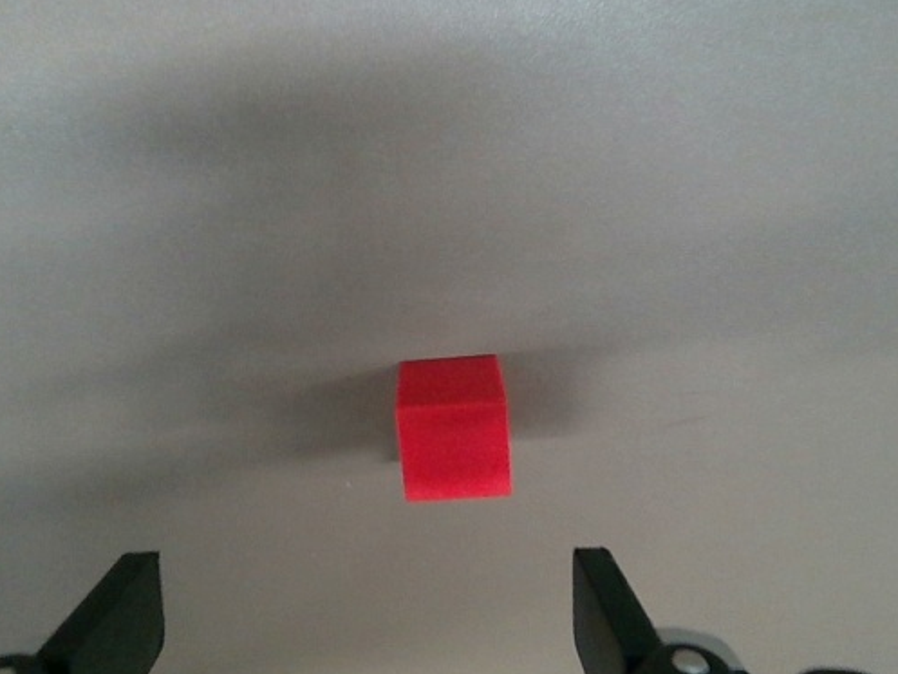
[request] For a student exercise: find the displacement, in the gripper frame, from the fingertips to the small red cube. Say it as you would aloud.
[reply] right: twenty-five millimetres, up: fourteen millimetres, forward: sixty millimetres
